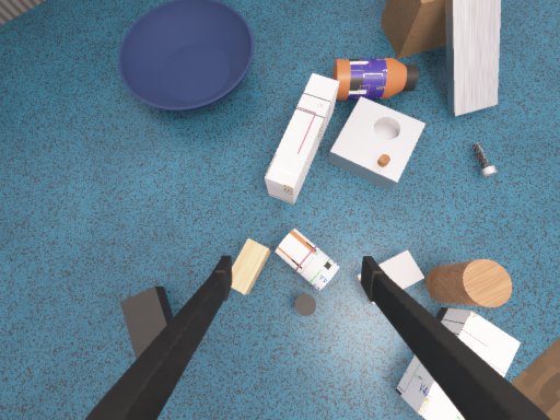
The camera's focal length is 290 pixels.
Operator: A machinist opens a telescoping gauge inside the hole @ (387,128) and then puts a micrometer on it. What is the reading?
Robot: 3.0 cm
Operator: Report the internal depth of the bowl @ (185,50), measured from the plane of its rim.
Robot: 3.5 cm
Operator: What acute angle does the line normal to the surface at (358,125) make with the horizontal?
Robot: 90 degrees
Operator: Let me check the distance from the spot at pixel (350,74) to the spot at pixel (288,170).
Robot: 14.3 cm
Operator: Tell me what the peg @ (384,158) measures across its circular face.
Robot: 1.1 cm
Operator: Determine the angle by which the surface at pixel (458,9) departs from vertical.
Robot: 52 degrees
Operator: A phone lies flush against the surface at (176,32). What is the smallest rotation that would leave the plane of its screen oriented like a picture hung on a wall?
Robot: 51 degrees
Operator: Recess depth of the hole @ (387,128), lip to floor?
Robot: 1.2 cm
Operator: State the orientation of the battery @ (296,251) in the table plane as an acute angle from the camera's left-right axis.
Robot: 42 degrees
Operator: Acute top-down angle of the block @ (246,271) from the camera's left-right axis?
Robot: 63 degrees
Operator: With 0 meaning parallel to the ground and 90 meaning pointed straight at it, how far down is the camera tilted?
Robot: 74 degrees
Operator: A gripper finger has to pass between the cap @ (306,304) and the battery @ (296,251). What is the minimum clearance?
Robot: 0.9 cm
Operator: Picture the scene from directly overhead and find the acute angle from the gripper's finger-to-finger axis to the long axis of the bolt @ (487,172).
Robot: 77 degrees
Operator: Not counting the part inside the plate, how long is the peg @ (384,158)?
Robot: 0.9 cm
